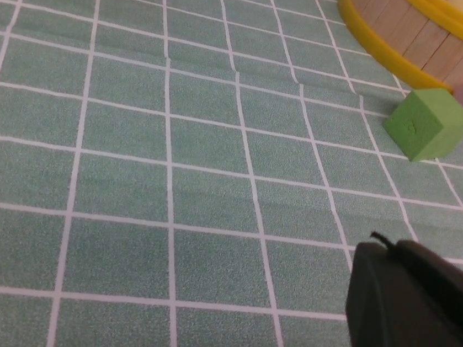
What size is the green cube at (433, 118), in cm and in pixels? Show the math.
Physical size ≈ 4.9 cm
Edges: (401, 151), (454, 98)
Apparent size = √((454 - 401)² + (151 - 98)²) = 75 px
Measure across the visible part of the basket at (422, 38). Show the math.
Physical size ≈ 6.4 cm
Edges: (411, 86), (460, 13)
Apparent size = √((460 - 411)² + (86 - 13)²) = 88 px
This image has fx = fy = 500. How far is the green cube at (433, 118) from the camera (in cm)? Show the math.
Depth = focal length × physical size / apparent size = 500 × 4.9 / 75 = 32.7 cm
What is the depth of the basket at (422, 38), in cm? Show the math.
Depth = focal length × physical size / apparent size = 500 × 6.4 / 88 = 36.4 cm
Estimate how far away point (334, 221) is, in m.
0.277
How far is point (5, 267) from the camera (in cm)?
20.3
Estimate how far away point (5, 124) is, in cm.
25.1
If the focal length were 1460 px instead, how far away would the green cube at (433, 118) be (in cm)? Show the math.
Depth = focal length × physical size / apparent size = 1460 × 4.9 / 75 = 95.4 cm
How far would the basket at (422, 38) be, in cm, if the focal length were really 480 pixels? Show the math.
Depth = focal length × physical size / apparent size = 480 × 6.4 / 88 = 34.9 cm
